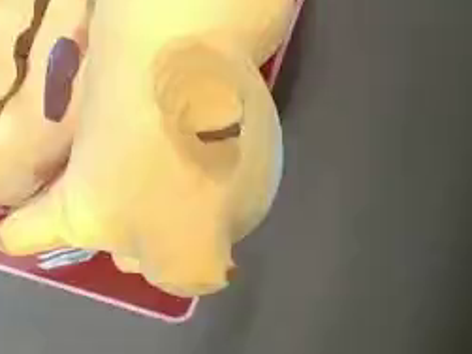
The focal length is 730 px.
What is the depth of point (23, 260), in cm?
52.1
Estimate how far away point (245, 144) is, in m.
0.399
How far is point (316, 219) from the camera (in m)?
0.614
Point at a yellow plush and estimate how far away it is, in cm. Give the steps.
Position in the image: (168, 177)
Edge pixels: (87, 58), (280, 143)
Size in the image = √((280 - 87)² + (143 - 58)²) = 211 px
Actual size ≈ 12.5 cm
Distance = focal length · actual size / size in the image = 730 · 12.5 / 211 = 43.2 cm
